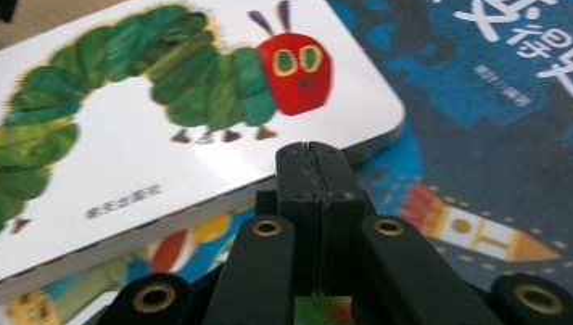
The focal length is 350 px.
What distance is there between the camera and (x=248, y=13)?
153 millimetres

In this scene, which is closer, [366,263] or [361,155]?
[366,263]

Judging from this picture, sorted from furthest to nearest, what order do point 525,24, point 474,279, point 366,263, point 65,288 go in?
point 525,24 → point 65,288 → point 474,279 → point 366,263

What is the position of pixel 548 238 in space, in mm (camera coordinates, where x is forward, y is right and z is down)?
(99, 72, 21)

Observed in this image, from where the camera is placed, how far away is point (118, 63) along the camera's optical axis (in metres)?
0.149

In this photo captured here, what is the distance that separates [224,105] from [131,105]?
1.53 inches

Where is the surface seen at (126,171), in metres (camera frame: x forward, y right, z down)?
(0.120, -0.056, 0.003)

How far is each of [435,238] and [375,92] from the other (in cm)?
5.2

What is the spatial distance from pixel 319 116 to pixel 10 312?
0.407ft

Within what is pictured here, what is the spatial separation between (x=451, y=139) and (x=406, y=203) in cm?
2.9

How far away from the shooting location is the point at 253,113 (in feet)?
0.407

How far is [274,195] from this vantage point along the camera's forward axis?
8.5 centimetres

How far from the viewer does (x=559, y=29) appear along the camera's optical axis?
134 mm

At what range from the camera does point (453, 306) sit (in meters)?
0.051

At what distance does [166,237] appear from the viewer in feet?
0.394

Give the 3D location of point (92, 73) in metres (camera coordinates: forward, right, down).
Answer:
(0.149, -0.085, -0.039)

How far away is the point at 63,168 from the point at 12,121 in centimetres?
4.3

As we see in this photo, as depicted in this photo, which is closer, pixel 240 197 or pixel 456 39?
pixel 240 197

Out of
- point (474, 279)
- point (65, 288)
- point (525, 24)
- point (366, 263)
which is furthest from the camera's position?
point (525, 24)

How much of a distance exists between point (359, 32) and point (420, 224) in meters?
0.089

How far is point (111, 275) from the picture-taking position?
117 mm

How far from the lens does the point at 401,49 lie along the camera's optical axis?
14.3 centimetres

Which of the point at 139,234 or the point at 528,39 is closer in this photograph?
the point at 139,234
